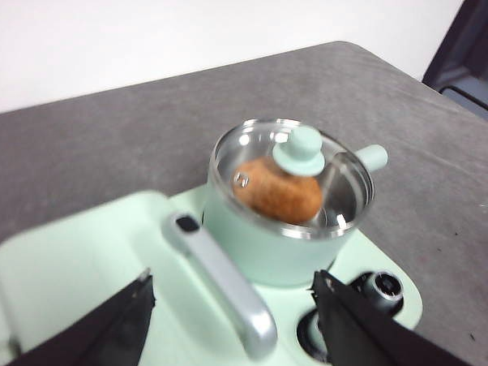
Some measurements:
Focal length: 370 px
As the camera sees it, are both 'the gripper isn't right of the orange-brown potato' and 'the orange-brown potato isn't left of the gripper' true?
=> yes
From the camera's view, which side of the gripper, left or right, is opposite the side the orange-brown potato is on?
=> left
